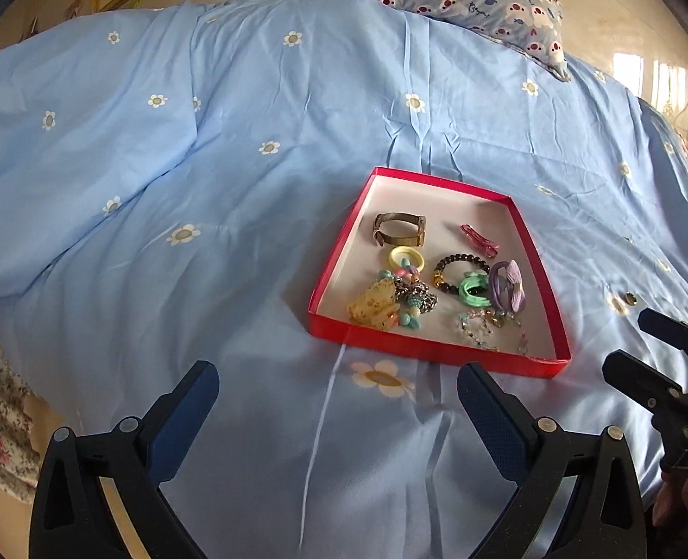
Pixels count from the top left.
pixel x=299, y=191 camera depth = 42.0 centimeters
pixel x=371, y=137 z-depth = 53.6 centimeters
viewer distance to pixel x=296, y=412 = 15.1 centimeters
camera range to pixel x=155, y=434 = 5.5 centimeters
